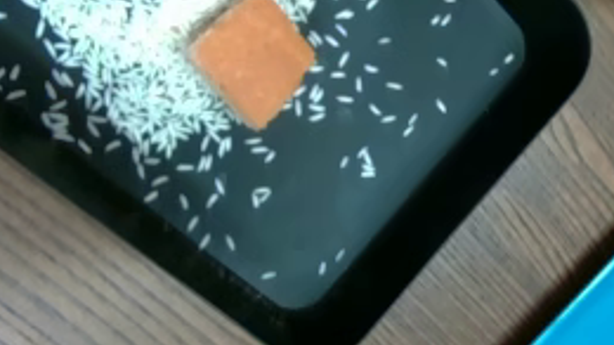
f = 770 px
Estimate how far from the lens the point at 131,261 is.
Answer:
33 cm
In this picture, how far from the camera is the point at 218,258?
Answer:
33 cm
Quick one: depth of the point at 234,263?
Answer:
33 cm
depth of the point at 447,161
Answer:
34 cm
